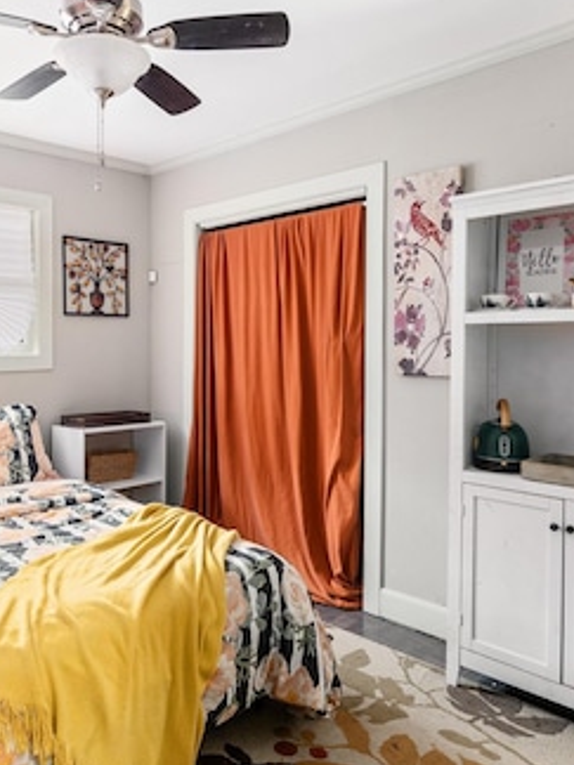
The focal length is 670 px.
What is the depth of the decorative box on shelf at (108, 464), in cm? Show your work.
Edge pixels: (86, 465), (137, 465)
Real size: about 31.5 cm
Size in the image = 137 - 86 = 51 px
Distance = focal length * real size / size in the image = 670 * 31.5 / 51 = 413.8 cm
